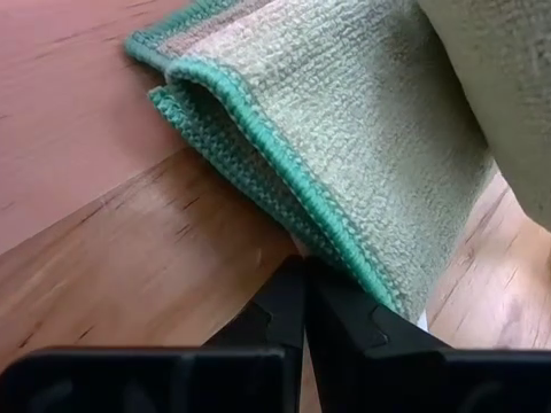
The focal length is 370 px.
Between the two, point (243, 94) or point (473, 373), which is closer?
point (473, 373)

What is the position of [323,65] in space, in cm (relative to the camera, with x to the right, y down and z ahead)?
(1.2, -3.6, 9.5)

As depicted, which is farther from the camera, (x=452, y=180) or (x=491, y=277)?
(x=491, y=277)

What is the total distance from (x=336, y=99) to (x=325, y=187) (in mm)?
25

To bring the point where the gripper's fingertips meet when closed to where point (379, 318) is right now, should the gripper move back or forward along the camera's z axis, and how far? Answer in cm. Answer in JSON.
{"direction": "back", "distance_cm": 4.2}

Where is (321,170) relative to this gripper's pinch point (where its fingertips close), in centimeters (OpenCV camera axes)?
(0.1, -2.9, -1.8)

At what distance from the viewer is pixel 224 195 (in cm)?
10.2

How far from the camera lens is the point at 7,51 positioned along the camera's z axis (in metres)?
0.078

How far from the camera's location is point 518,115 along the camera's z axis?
0.097 metres

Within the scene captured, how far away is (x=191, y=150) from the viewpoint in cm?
9.8

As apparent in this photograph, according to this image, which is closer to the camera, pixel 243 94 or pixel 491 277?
pixel 243 94

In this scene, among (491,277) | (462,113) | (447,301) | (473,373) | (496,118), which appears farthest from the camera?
(491,277)

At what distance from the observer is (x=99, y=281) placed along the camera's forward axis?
82 millimetres

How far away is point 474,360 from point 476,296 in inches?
5.94

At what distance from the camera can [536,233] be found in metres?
0.206

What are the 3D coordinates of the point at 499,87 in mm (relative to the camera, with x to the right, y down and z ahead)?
(58, -31, 96)

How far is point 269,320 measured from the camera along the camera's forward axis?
0.217 feet

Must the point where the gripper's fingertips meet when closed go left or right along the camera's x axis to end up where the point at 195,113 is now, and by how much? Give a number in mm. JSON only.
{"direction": "left", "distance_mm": 29}

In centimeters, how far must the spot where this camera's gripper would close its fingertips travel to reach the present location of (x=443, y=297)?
7.4

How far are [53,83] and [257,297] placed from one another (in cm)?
6.5

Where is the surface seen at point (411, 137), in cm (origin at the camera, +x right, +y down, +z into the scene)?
(4.1, -2.1, 11.2)

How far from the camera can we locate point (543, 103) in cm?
9.0

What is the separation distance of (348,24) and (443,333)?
12.1cm

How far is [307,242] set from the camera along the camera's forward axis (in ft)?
0.325

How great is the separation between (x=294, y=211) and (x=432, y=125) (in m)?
0.057

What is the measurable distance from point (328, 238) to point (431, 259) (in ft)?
0.143

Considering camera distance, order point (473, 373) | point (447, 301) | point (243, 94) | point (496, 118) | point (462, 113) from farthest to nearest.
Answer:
1. point (447, 301)
2. point (462, 113)
3. point (496, 118)
4. point (243, 94)
5. point (473, 373)
